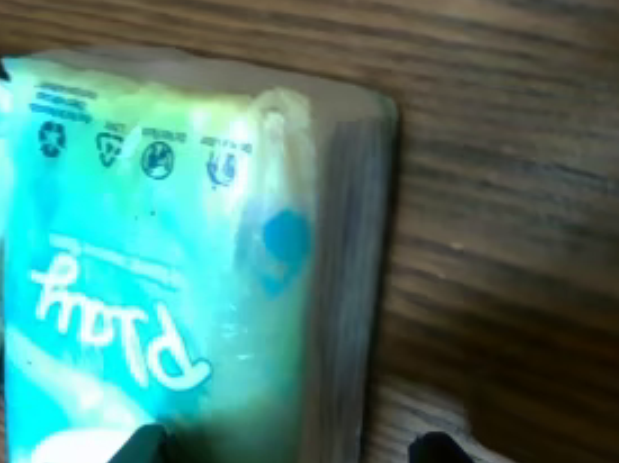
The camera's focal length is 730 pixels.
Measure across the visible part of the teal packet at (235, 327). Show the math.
Real size ≈ 5.2 cm
Opposite edges: (7, 325), (369, 329)
Apparent size = √((369 - 7)² + (329 - 325)²) = 362 px
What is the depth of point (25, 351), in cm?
10.3
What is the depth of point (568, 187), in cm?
9.3
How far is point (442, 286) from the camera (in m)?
0.10
